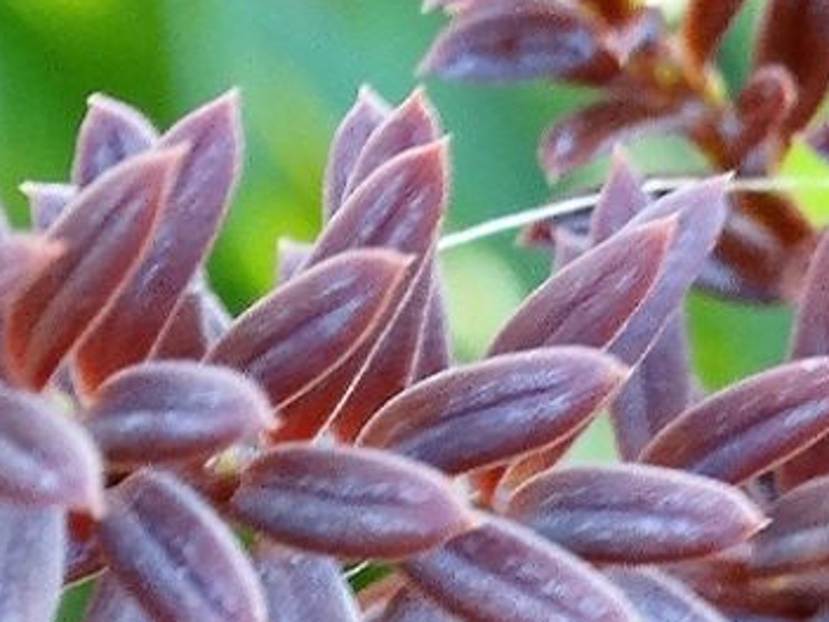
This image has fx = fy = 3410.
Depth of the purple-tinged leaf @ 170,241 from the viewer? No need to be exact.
Approximately 12 centimeters
